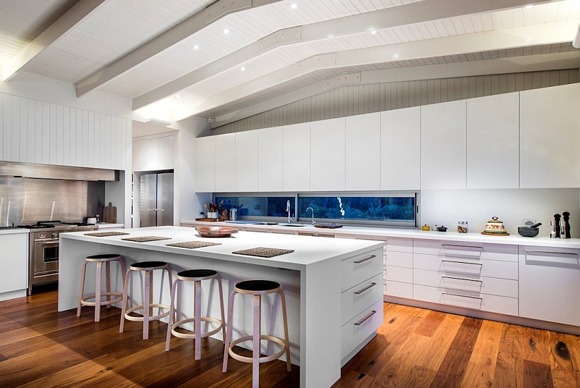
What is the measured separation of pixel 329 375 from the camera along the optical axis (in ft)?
7.48

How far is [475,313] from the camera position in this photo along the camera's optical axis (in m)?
3.74

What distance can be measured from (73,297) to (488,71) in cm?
530

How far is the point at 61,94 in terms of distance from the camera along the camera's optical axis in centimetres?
483

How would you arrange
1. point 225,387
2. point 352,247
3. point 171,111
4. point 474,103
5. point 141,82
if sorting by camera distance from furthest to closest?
point 171,111 > point 141,82 > point 474,103 > point 352,247 > point 225,387

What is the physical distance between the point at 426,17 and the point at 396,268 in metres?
2.57

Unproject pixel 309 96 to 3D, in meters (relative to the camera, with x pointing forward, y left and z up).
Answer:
(5.80, -0.31, 1.55)

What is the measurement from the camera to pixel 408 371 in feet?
8.29

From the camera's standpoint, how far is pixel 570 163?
344 cm

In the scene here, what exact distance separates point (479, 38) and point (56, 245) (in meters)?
5.51

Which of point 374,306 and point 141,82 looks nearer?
point 374,306

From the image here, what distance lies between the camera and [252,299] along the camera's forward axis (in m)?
2.78

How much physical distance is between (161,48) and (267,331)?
2974 millimetres

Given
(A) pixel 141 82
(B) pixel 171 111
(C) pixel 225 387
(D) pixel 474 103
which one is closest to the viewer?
(C) pixel 225 387

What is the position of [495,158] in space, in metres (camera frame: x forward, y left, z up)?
(3.82, -2.15, 0.38)

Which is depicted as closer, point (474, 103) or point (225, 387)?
point (225, 387)

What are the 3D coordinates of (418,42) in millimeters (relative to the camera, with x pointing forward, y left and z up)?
(3881, -1365, 1610)

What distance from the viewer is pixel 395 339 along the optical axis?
3.11m

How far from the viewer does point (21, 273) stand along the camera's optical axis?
4.40 metres

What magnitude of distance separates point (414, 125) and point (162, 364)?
3625 millimetres

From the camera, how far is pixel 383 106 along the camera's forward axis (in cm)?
511

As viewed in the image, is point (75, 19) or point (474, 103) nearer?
point (75, 19)

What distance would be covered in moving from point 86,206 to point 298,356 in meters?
4.66
